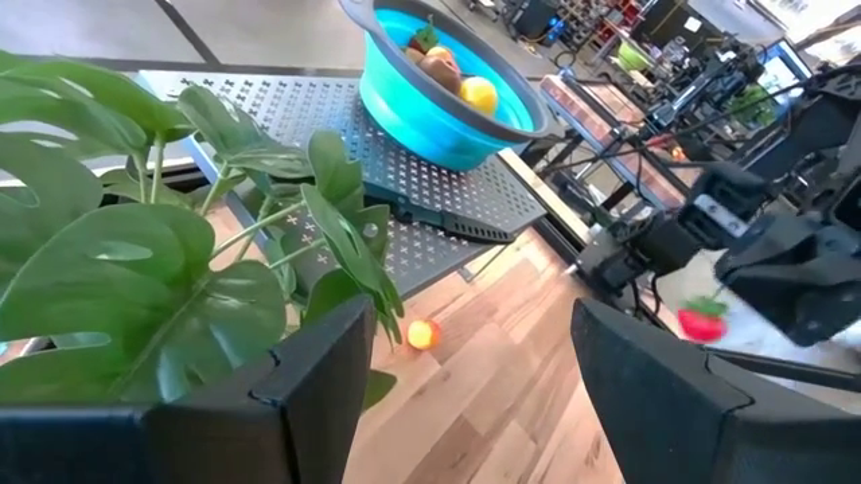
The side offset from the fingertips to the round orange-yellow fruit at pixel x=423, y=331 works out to 2.1 centimetres left.
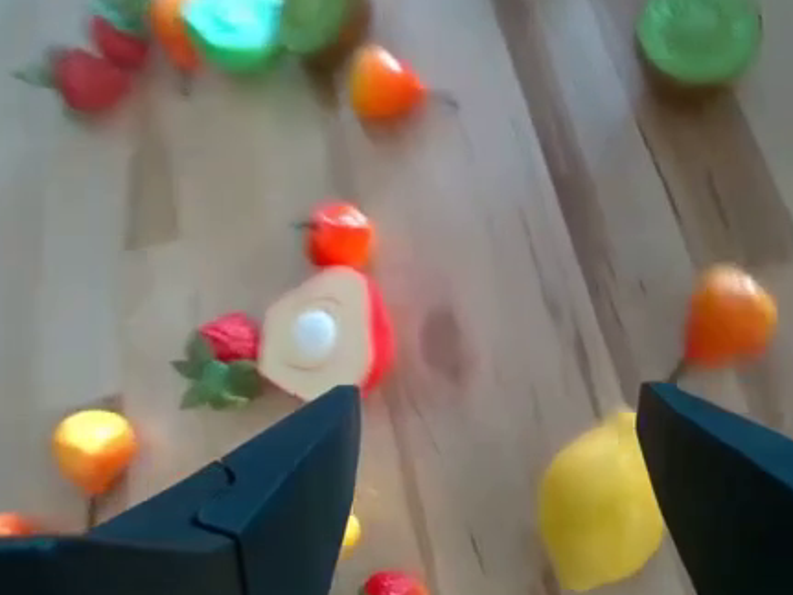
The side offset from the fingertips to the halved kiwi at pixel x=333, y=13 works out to 6.7 centimetres left.
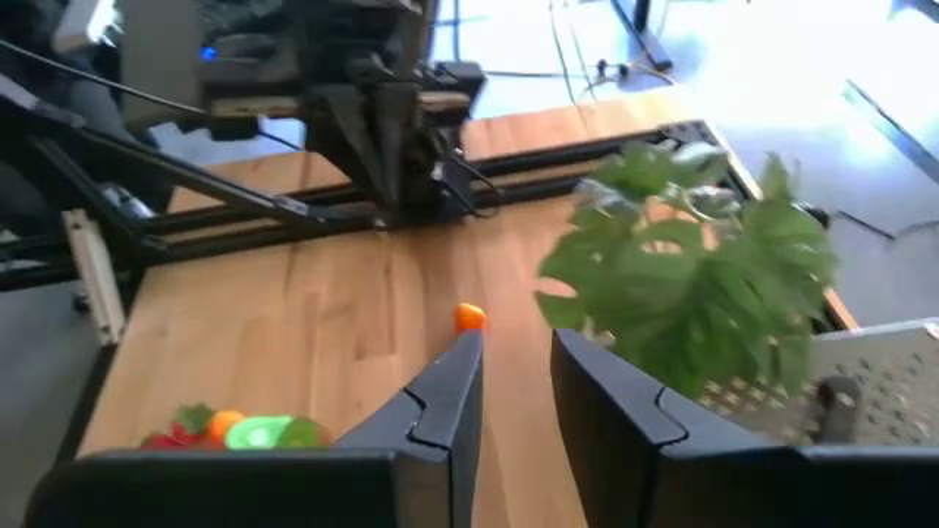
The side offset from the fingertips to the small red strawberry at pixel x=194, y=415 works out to 27.4 centimetres left.
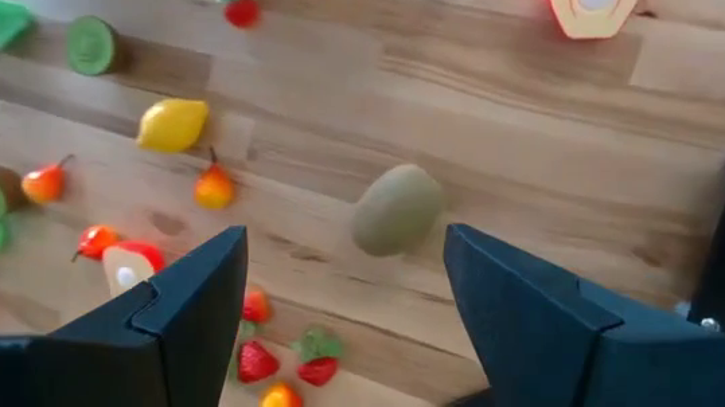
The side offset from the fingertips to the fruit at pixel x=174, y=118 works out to 12.1 centimetres left.
